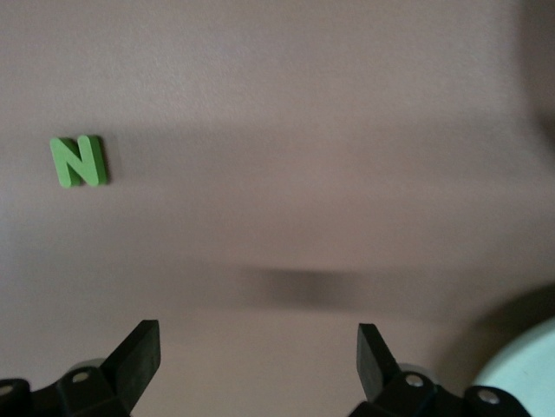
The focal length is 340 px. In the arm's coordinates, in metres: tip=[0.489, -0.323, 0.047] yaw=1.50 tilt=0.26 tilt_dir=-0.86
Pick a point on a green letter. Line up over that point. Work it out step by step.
Green letter: pixel (75, 162)
Spot straight below the gripper: (280, 286)
Offset right in the picture ~ -0.128 m
Offset up in the picture ~ 0.080 m
Picture right, in the arm's axes = (cos(yaw), sin(yaw)) = (cos(1.50), sin(1.50)) = (0.071, 0.997)
Picture up, in the arm's axes = (-sin(yaw), cos(yaw)) = (-0.997, 0.071)
Move = offset right * picture right + offset up * picture up = -0.128 * (0.071, 0.997) + 0.080 * (-0.997, 0.071) = (-0.089, -0.122) m
Target = tip + move = (0.489, -0.323) + (-0.089, -0.122) = (0.400, -0.445) m
Length of the move = sqrt((-0.089)**2 + (-0.122)**2) = 0.151 m
Lined up to begin with (within 0.02 m)? 0.151 >= 0.02, so no
